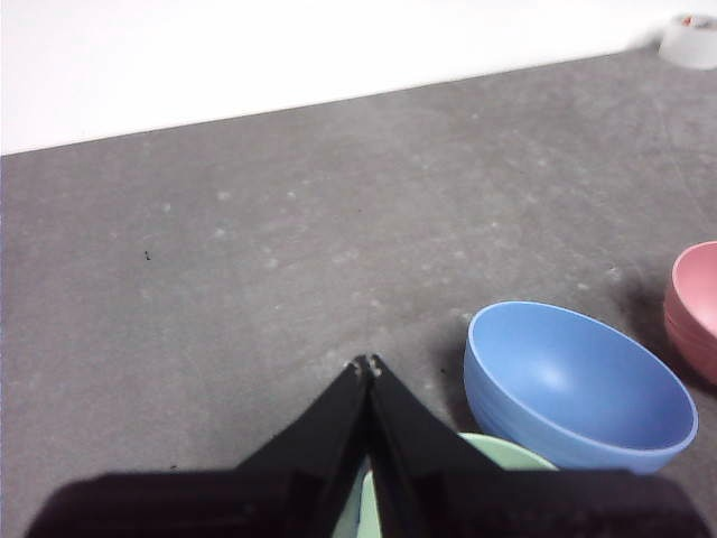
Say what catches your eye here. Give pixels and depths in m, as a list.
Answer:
- green bowl (503,451): 0.296 m

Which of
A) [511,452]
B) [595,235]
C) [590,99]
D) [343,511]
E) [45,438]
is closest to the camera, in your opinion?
[343,511]

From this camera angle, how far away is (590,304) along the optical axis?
19.17 inches

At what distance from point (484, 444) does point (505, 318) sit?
4.86 inches

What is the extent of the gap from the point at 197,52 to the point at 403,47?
31.0 cm

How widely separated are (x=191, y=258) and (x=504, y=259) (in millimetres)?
328

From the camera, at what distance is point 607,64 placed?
91.5 cm

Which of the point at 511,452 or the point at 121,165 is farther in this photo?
the point at 121,165

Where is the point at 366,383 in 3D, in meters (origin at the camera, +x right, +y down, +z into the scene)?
(0.000, 0.025, 0.112)

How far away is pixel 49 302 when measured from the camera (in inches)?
19.11

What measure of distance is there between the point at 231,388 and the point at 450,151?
0.442 meters

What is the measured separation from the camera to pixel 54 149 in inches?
27.23

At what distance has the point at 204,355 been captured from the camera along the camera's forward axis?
44.0 cm

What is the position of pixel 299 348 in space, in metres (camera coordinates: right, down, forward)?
(-0.059, 0.069, 0.446)

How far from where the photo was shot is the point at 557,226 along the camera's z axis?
575 millimetres

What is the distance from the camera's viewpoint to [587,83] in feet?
2.811

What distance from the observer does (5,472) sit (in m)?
0.362

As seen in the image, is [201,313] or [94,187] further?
[94,187]
